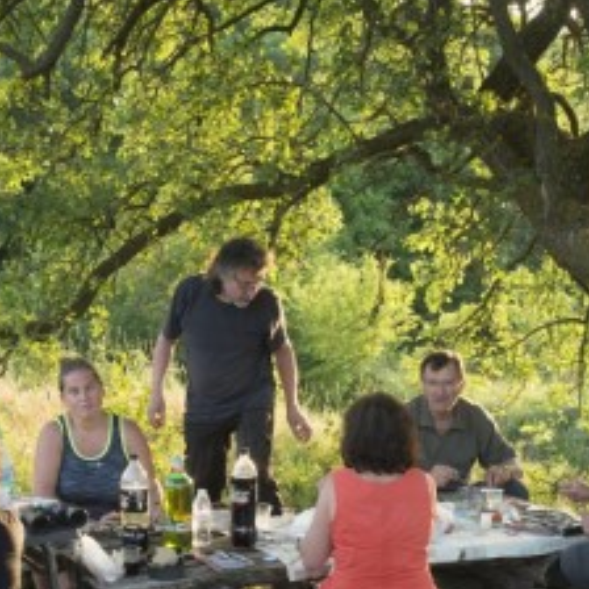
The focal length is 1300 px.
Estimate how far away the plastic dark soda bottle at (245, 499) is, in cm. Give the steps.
Edge pixels: (244, 449), (244, 549)
Real size ≈ 39.0 cm
Size in pixels = 549 - 449 = 100 px
Depth = focal length * real size / size in pixels = 1300 * 39.0 / 100 = 507.0 cm
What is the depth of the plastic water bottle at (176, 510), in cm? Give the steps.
Edge pixels: (180, 455), (180, 553)
Real size ≈ 38.4 cm
Size in pixels = 553 - 455 = 98 px
Depth = focal length * real size / size in pixels = 1300 * 38.4 / 98 = 509.4 cm
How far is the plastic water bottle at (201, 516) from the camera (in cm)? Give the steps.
Edge pixels: (202, 488), (202, 552)
Real size ≈ 25.4 cm
Size in pixels = 552 - 488 = 64 px
Depth = focal length * real size / size in pixels = 1300 * 25.4 / 64 = 515.9 cm
